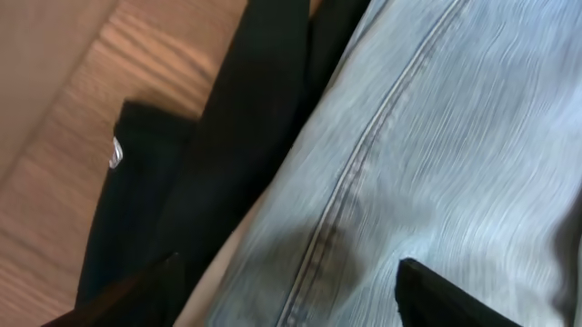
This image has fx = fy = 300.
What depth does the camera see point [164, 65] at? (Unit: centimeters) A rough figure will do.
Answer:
20 centimeters
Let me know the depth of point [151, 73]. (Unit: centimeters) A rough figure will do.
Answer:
20 centimeters
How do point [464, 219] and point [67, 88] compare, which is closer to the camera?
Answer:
point [464, 219]
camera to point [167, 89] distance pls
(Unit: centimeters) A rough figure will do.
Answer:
20 centimeters
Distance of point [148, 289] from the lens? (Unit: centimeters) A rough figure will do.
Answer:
7 centimeters
